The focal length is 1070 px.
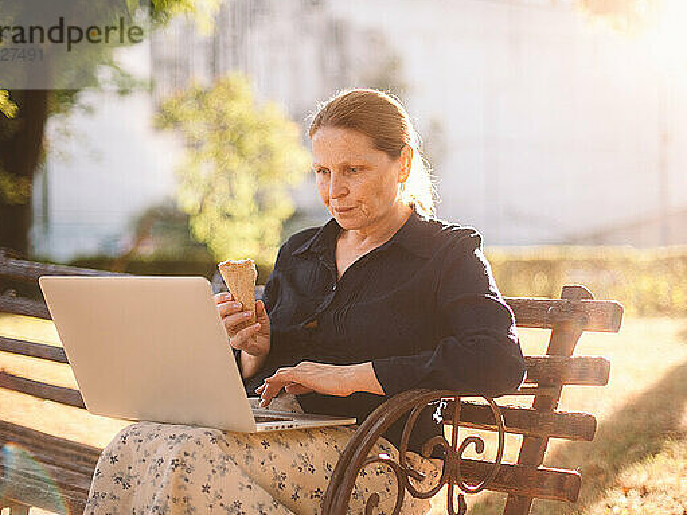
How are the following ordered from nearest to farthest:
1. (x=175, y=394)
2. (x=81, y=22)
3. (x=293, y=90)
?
(x=175, y=394) → (x=81, y=22) → (x=293, y=90)

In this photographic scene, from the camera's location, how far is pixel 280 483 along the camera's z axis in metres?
2.30

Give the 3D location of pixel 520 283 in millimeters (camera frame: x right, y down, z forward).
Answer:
(2492, 359, 15014)

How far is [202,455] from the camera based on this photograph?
2.16 metres

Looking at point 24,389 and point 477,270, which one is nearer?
point 477,270

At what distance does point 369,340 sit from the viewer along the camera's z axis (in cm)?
263

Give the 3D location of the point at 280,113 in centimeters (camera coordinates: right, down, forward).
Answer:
(-97, -221, 1645)

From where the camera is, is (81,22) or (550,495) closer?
(550,495)

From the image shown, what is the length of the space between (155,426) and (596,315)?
1.15 metres

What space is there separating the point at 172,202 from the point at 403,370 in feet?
62.9

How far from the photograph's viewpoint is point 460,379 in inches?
92.5

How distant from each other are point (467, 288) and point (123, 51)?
11321 mm

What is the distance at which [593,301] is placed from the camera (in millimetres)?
2734

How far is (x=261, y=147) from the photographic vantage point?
1637 centimetres

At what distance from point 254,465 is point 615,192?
28310 mm

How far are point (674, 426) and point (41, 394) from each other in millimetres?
3478

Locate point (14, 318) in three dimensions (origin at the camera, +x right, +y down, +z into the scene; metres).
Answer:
(-3.48, 0.64, 11.34)

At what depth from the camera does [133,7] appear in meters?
11.7

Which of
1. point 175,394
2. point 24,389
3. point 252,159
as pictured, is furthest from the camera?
point 252,159

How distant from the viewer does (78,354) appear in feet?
8.16

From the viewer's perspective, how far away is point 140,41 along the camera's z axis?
487 inches

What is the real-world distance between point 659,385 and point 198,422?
5.85 m

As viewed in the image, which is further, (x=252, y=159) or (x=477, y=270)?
(x=252, y=159)
